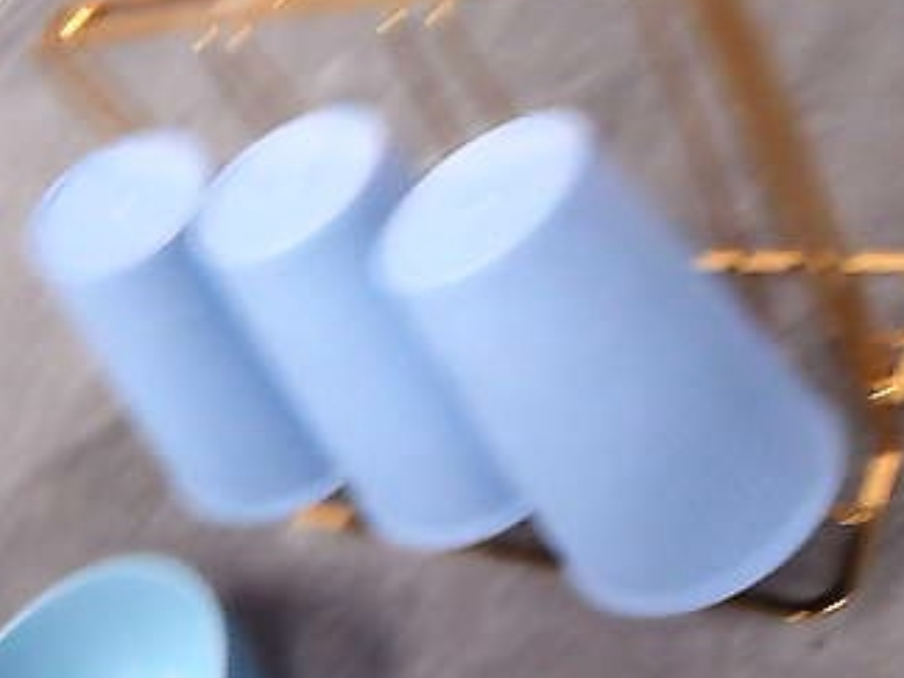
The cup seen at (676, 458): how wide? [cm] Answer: About 6.7 centimeters.
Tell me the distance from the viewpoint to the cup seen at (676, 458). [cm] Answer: Somewhere near 28.8 centimeters.
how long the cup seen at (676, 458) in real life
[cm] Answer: Looks like 12.4 centimeters.
